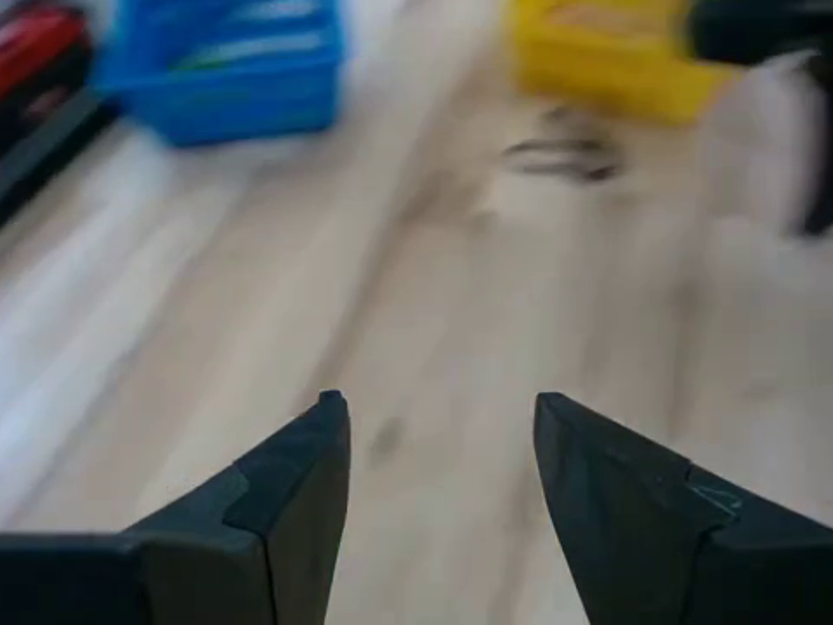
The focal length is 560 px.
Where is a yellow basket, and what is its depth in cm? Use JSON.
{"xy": [599, 49], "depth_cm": 35.1}
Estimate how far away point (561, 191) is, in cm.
34.5
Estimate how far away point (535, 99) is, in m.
0.396
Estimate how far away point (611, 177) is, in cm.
35.0
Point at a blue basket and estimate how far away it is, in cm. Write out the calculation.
Location: (255, 89)
Endpoints: (96, 72), (339, 72)
Span in the image = 339 - 96 = 243 px
Actual span: about 14.6 cm
Distance from the camera = focal length * actual span / span in the image = 560 * 14.6 / 243 = 33.6 cm
